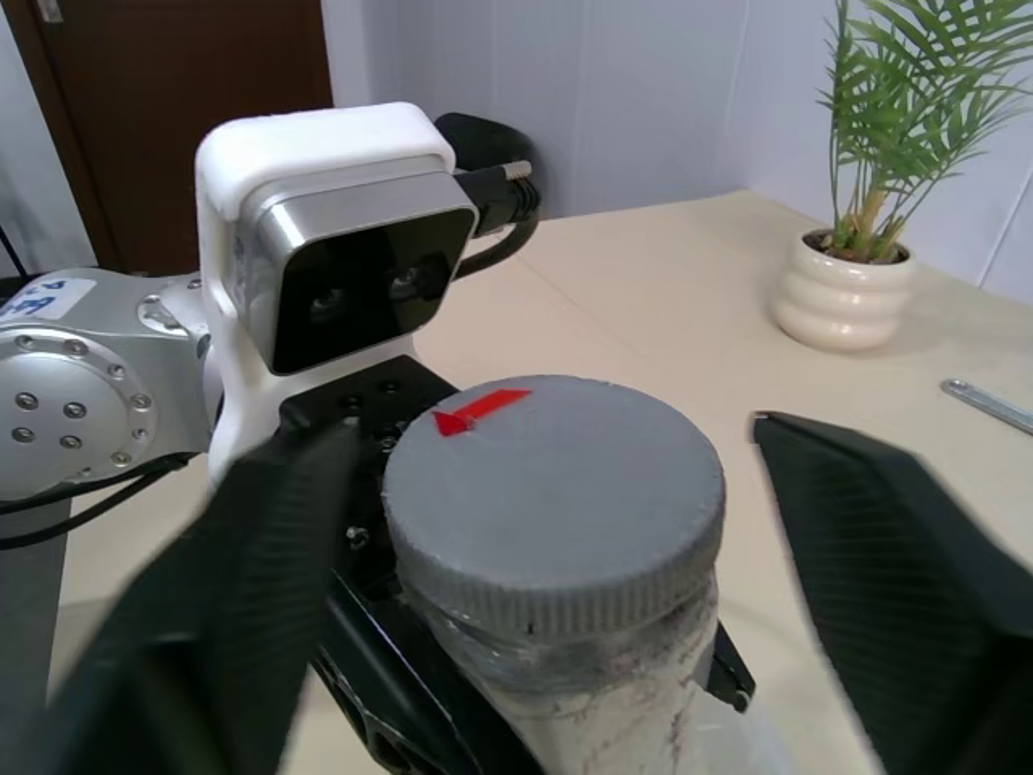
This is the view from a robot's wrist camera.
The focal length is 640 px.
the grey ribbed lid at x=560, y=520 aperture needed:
4.3 cm
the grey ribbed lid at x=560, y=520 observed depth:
7.7 cm
